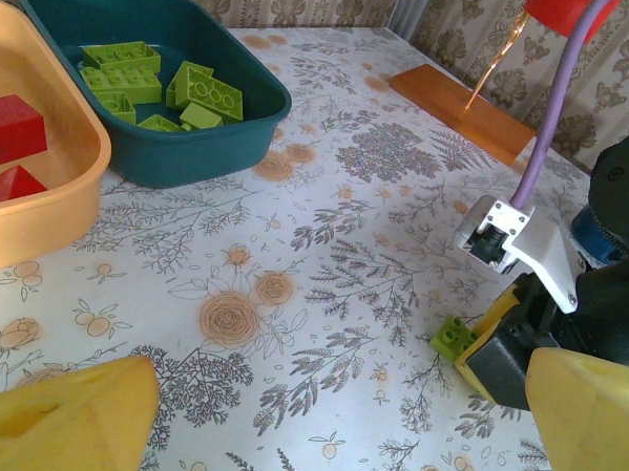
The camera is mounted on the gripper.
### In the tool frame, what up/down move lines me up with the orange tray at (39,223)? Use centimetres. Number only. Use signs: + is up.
-2.7

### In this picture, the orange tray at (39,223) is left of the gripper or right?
left

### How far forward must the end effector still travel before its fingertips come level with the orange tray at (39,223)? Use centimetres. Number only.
13.4

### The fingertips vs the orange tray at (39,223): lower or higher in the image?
Lower

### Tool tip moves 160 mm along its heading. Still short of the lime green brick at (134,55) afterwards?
Yes

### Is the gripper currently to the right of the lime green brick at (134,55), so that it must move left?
Yes

